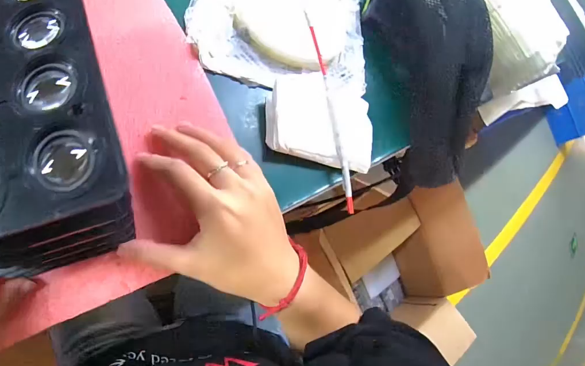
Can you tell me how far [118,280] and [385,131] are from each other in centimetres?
31.6

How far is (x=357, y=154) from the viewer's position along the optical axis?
1.105ft

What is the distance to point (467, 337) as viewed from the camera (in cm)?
85.9

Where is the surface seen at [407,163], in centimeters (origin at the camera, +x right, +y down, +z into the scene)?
(14.4, -2.7, 42.2)

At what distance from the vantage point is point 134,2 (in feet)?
0.944

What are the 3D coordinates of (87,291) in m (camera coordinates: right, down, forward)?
(-0.146, 0.078, 0.215)

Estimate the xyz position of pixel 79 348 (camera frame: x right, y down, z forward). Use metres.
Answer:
(-0.306, 0.243, 0.409)

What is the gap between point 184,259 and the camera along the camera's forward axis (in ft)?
0.753

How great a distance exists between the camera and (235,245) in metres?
0.232

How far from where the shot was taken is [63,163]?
8.8cm

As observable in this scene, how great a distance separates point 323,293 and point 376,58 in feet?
0.867

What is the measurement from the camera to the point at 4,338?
0.566 feet

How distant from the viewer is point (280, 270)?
0.251m

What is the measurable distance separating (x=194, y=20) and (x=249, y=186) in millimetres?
190

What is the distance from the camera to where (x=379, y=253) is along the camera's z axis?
96.7 centimetres
